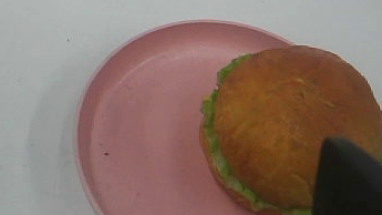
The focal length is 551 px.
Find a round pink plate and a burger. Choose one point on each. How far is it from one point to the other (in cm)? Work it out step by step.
Round pink plate: pixel (133, 93), depth ≈ 41.9 cm
Burger: pixel (295, 121), depth ≈ 30.6 cm
Difference across the image ≈ 9.4 cm
Depth difference = 41.9 - 30.6 = 11.3 cm
Straight-line distance = √(difference across the image² + depth difference²) = √(9.4² + 11.3²) = 14.7 cm
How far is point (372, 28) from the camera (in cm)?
49.1
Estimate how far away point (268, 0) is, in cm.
50.4
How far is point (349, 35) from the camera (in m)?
0.483
